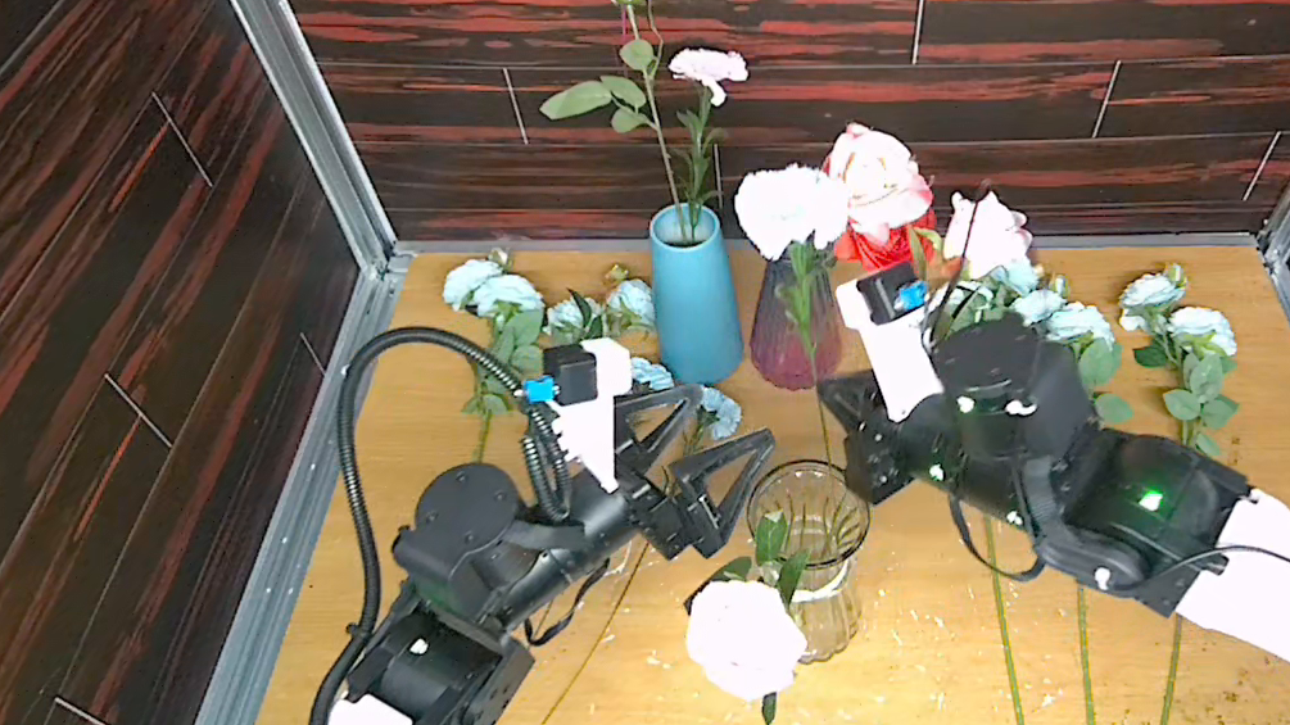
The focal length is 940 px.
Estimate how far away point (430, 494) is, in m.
0.531
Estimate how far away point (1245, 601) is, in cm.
45.4
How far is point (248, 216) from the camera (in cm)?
96.9
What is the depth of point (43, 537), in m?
0.713
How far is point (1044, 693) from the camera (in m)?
0.864
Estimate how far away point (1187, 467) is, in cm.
49.4
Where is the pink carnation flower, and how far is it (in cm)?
(716, 67), 89.2 cm
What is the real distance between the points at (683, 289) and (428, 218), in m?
0.462
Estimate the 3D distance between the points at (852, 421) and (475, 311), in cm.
67.9
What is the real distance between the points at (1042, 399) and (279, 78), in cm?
93.4
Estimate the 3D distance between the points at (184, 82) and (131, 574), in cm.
44.6
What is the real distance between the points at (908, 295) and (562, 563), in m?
0.271
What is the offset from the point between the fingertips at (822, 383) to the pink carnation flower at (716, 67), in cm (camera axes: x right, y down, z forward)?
-9.1, -28.9, 20.8
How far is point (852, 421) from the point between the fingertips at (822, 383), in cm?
10.9
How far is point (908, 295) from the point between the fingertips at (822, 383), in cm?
14.4
